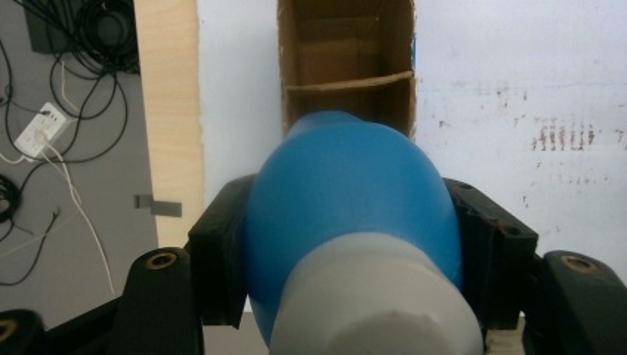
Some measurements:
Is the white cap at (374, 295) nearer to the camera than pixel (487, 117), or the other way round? The closer one is the white cap at (374, 295).
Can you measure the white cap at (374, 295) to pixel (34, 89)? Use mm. About 1522 mm, straight-line.
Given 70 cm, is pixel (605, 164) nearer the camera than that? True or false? true
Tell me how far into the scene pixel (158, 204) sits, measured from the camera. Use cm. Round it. Roughly 46 cm from the viewpoint.
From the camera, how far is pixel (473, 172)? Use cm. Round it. Roughly 39 cm from the viewpoint.
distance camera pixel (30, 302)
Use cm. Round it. It's 132 cm away.
